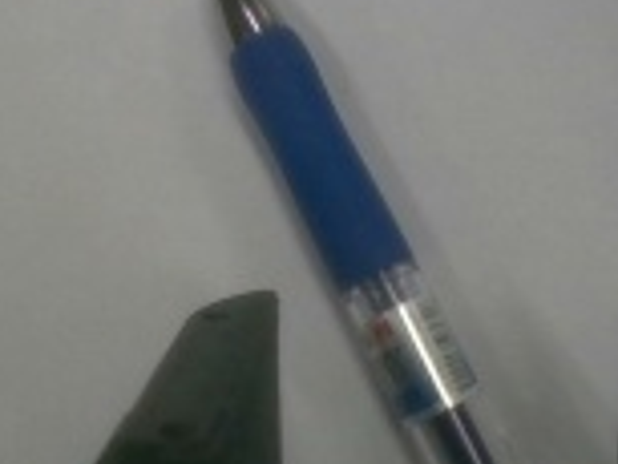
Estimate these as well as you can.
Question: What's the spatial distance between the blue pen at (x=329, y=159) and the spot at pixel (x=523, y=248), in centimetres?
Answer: 3.2 centimetres

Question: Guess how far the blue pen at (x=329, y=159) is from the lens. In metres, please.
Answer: 0.124 metres

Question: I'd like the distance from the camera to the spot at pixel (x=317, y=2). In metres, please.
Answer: 0.139 metres

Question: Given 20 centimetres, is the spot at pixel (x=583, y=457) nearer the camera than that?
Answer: yep

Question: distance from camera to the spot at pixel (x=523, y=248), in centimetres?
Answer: 12.8 centimetres

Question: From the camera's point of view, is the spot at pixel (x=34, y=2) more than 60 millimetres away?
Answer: yep

